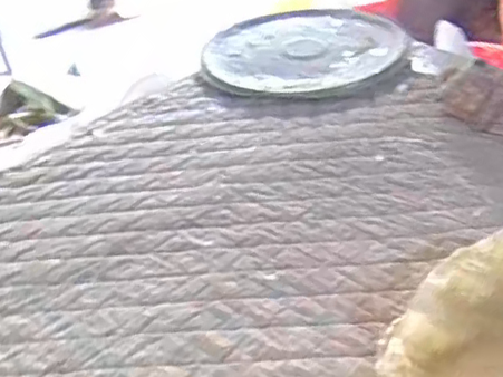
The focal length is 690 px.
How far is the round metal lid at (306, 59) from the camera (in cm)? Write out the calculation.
Edge pixels: (200, 60), (410, 48)
Physical size ≈ 37.1 cm
Size in pixels = √((410 − 200)² + (60 − 48)²) = 210 px
Depth = focal length × physical size ÷ size in pixels = 690 × 37.1 ÷ 210 = 121.9 cm
